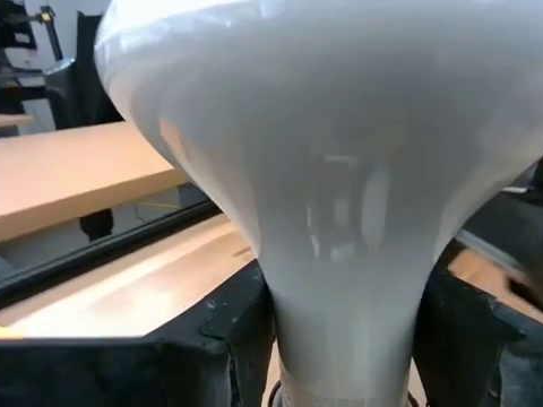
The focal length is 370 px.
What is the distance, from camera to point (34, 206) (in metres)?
0.386

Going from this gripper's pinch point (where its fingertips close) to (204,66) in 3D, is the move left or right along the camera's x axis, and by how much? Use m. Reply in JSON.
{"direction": "left", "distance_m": 0.027}

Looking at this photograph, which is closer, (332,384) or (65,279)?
(332,384)

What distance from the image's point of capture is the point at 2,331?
26.2cm

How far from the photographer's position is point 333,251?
65 millimetres

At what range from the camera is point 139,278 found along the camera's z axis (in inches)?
13.76

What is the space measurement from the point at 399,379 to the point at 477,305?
31 millimetres

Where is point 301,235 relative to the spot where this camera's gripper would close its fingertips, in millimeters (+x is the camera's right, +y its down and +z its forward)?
(-13, -14, -43)

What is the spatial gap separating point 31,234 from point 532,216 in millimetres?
429

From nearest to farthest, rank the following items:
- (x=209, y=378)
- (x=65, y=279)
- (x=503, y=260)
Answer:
(x=209, y=378) < (x=503, y=260) < (x=65, y=279)

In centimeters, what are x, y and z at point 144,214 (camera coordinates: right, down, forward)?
(-16.2, 1.4, 48.1)

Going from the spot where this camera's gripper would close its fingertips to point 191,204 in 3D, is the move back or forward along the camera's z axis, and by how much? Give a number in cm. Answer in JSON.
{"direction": "forward", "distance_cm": 41.1}

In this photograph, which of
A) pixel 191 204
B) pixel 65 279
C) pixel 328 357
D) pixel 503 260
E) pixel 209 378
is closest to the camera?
pixel 209 378

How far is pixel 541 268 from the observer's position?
0.369 ft

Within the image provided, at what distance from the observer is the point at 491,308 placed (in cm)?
6.6

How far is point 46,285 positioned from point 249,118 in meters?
0.340

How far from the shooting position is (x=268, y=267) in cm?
7.6

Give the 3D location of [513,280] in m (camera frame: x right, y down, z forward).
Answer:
(0.085, 0.027, 0.122)

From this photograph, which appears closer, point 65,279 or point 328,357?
point 328,357

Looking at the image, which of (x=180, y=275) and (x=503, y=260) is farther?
(x=180, y=275)

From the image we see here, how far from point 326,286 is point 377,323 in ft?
0.049

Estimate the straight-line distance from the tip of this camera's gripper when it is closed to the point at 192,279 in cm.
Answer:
26.0

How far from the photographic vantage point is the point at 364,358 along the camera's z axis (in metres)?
0.079

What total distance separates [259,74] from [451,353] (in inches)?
2.50

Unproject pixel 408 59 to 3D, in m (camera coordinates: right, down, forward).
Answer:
(0.018, -0.018, 0.046)

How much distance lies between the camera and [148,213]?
0.485 meters

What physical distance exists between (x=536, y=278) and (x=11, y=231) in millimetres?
417
